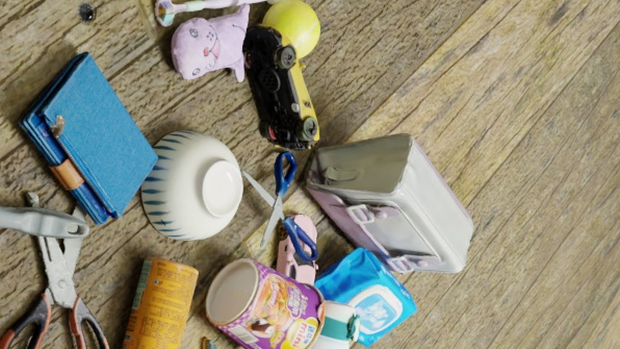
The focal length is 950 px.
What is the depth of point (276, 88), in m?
1.048
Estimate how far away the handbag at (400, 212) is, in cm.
118.9
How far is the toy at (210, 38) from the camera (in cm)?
100.2
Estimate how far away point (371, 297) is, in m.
1.197
